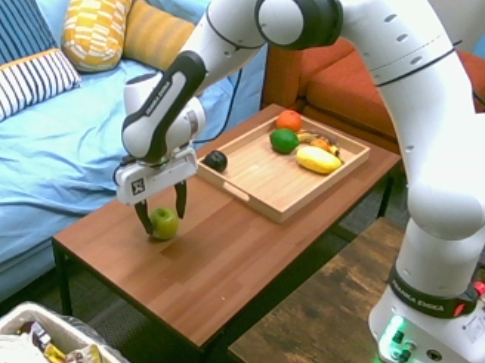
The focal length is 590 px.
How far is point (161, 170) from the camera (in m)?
1.26
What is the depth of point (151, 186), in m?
1.25
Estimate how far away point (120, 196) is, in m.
1.23
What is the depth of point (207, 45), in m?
0.95
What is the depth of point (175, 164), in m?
1.28
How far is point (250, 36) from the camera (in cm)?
92.2
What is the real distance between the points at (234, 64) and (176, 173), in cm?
37.9
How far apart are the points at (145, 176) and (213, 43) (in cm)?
38.4
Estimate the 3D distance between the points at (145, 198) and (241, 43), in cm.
44.9
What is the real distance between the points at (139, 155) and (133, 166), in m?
0.15
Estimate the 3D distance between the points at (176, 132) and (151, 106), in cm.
8.4
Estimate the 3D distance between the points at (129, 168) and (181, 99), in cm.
27.7
